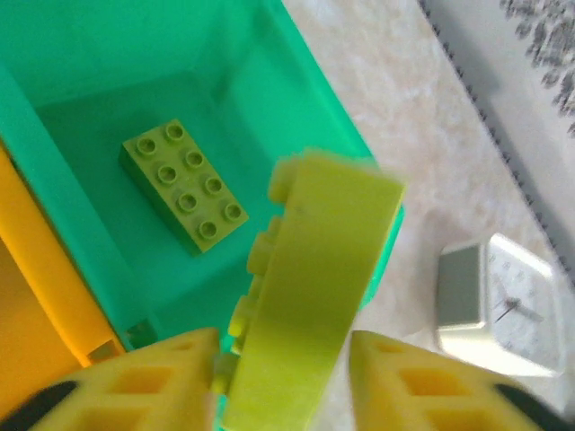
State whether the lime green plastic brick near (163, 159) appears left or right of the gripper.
left
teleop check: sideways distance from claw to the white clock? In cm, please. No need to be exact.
15 to the right
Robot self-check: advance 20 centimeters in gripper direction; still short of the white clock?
no
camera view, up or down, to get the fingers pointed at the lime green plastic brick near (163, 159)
up
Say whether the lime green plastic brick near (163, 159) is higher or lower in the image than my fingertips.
higher
